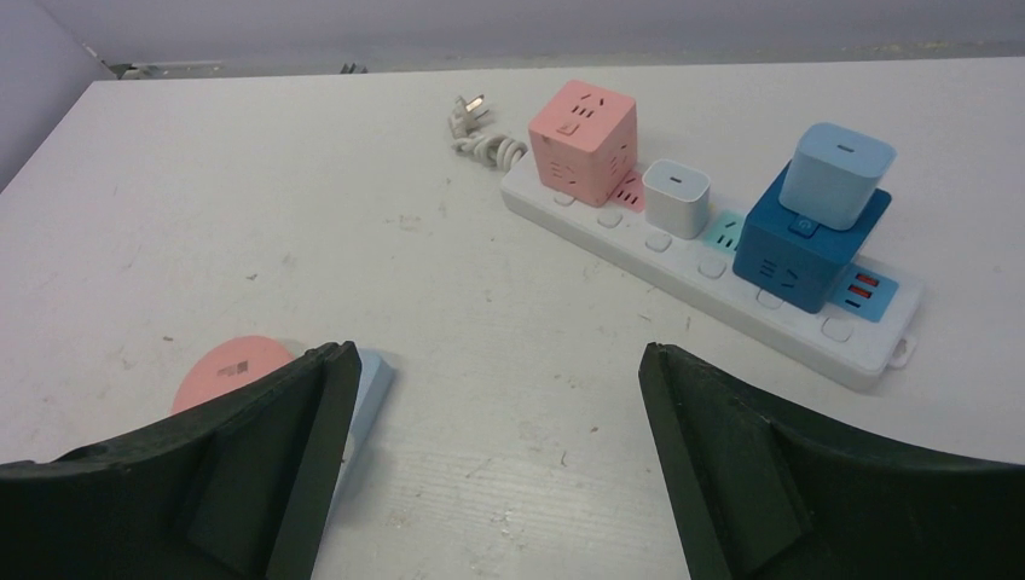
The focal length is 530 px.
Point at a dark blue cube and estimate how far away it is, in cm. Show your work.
Location: (795, 254)
Edge pixels: (759, 199), (851, 259)
Size in the image = √((851 - 759)² + (259 - 199)²) = 110 px
True size ≈ 5.9 cm
Depth = focal length · true size / size in the image = 530 · 5.9 / 110 = 28.4 cm
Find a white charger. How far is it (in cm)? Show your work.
Location: (677, 186)
Edge pixels: (674, 234), (677, 163)
Size in the image = √((677 - 674)² + (234 - 163)²) = 71 px
True size ≈ 5.0 cm
Depth = focal length · true size / size in the image = 530 · 5.0 / 71 = 37.3 cm
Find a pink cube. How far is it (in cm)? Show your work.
Location: (585, 123)
Edge pixels: (562, 191), (605, 90)
Size in the image = √((605 - 562)² + (191 - 90)²) = 110 px
True size ≈ 8.0 cm
Depth = focal length · true size / size in the image = 530 · 8.0 / 110 = 38.5 cm
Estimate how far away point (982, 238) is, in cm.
35.8
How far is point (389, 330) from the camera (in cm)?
42.9
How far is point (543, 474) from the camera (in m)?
0.35
